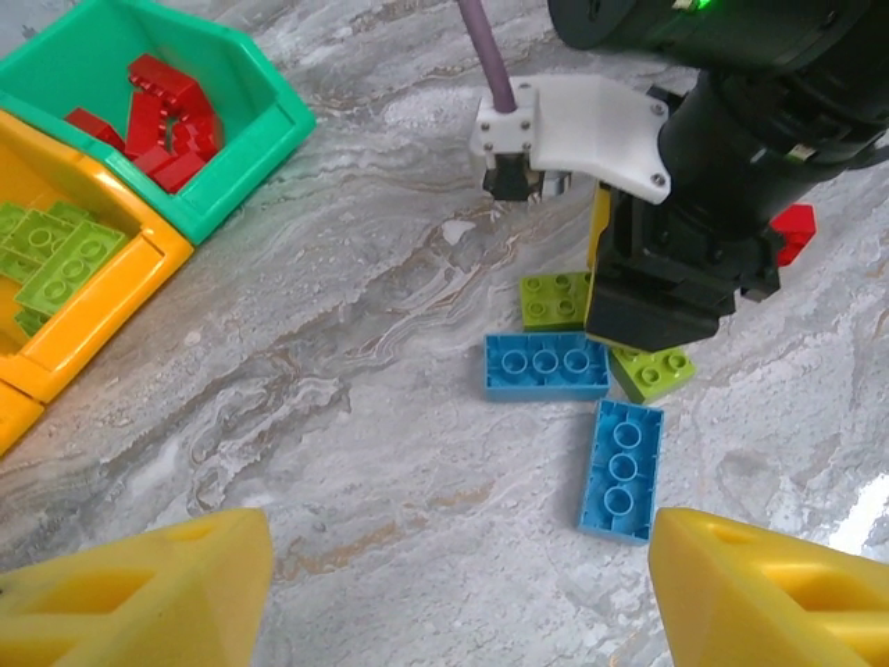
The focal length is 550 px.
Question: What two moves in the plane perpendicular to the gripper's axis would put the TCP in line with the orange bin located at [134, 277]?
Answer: Left 19.0 cm, then down 3.5 cm

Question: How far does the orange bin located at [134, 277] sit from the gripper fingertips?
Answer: 30.1 cm

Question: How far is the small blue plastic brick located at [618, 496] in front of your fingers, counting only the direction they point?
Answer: 12.9 cm

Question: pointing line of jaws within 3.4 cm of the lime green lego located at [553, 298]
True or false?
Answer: False

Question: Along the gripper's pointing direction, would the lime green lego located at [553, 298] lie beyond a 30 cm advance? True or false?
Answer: False

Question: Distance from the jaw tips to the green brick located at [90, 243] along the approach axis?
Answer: 25.4 cm

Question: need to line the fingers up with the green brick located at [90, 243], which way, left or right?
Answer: Left

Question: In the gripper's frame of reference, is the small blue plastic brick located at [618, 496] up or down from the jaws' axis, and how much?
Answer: Down 10.7 cm

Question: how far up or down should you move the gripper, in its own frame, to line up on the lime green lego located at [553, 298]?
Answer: Down 4.1 cm

